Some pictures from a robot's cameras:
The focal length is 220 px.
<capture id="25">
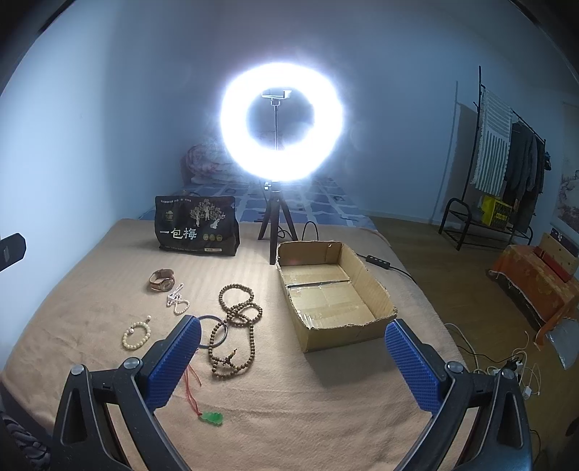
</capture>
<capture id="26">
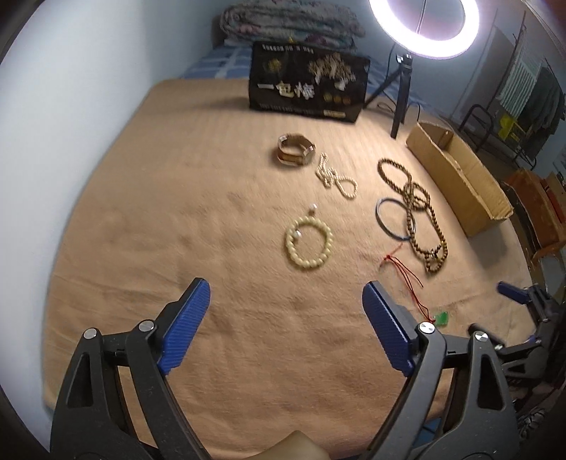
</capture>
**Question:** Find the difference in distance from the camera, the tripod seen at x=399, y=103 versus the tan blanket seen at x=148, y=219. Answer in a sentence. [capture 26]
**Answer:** Along the optical axis, the tripod seen at x=399, y=103 is offset behind the tan blanket seen at x=148, y=219 by 14.7 cm.

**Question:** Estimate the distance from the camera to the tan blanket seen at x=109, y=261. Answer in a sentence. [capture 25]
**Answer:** Judging by eye, the tan blanket seen at x=109, y=261 is 47.3 cm from the camera.

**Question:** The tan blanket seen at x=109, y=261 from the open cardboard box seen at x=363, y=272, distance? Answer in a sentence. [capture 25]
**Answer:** The direct distance between the tan blanket seen at x=109, y=261 and the open cardboard box seen at x=363, y=272 works out to 66.8 cm.

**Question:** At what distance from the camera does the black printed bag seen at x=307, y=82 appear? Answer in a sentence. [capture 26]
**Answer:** The distance between the lens and the black printed bag seen at x=307, y=82 is 36.6 cm.

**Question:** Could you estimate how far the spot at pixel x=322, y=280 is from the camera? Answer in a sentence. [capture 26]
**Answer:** The spot at pixel x=322, y=280 is at a depth of 22.8 cm.

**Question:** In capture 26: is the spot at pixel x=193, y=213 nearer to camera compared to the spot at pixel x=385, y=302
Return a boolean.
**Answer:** false

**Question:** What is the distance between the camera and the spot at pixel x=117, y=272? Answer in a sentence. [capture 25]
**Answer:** From where the picture was taken, the spot at pixel x=117, y=272 is about 44.3 cm away.

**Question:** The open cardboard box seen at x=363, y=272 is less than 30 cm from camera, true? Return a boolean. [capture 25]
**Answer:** false

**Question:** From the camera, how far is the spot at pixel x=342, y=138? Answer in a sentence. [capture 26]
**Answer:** The range from the camera to the spot at pixel x=342, y=138 is 38.0 cm.

